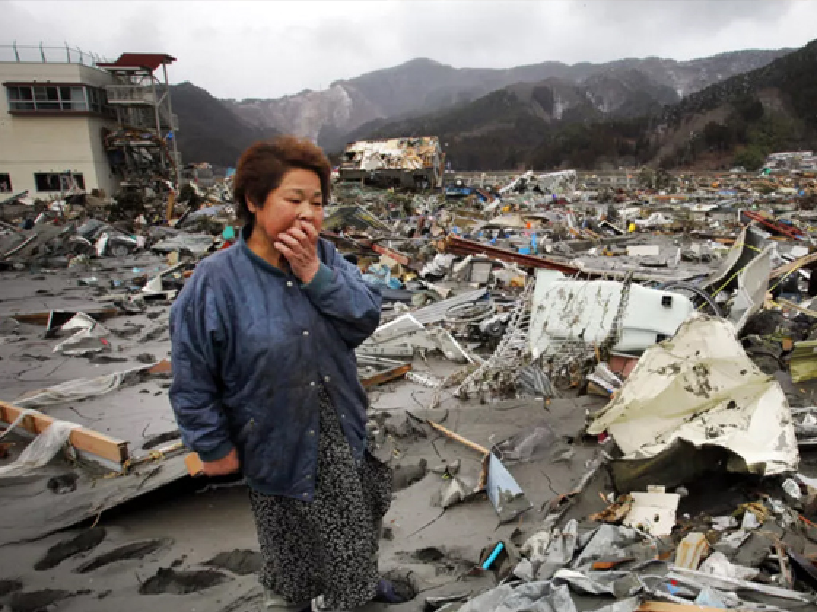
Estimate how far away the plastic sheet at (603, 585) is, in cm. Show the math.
Edges: (553, 578), (642, 586)
True span ≈ 35.2 cm
Span in the image = √((642 − 553)² + (586 − 578)²) = 89 px
Focal length ≈ 560 px
Distance = focal length × true span ÷ span in the image = 560 × 35.2 ÷ 89 = 221.5 cm
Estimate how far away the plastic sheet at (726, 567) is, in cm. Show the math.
Edges: (705, 559), (751, 580)
True span ≈ 21.2 cm
Span in the image = √((751 − 705)² + (580 − 559)²) = 51 px
Distance = focal length × true span ÷ span in the image = 560 × 21.2 ÷ 51 = 232.8 cm
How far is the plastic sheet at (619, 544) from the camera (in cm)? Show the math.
Edges: (572, 562), (657, 551)
True span ≈ 39.2 cm
Span in the image = √((657 − 572)² + (562 − 551)²) = 86 px
Distance = focal length × true span ÷ span in the image = 560 × 39.2 ÷ 86 = 255.3 cm
